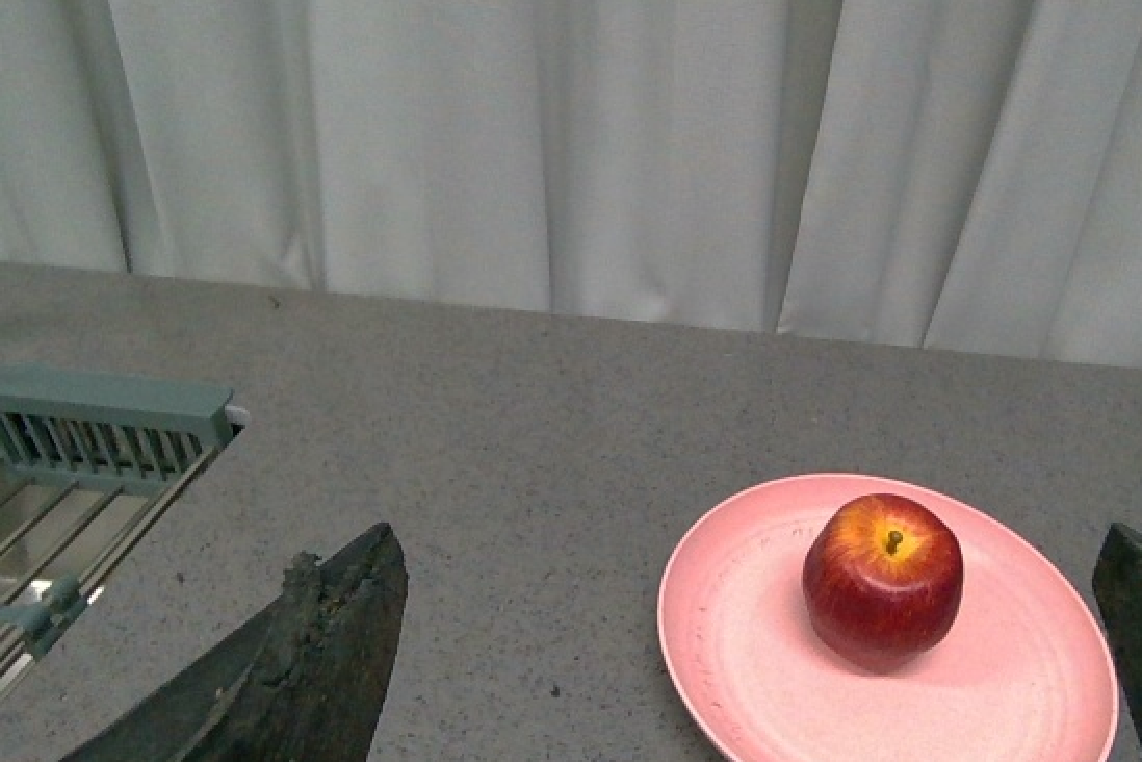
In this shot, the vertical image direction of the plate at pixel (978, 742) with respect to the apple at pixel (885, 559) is down.
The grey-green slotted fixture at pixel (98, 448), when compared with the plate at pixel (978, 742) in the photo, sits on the left.
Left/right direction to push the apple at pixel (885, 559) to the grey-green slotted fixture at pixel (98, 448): left.
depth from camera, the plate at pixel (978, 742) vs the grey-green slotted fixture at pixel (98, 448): closer
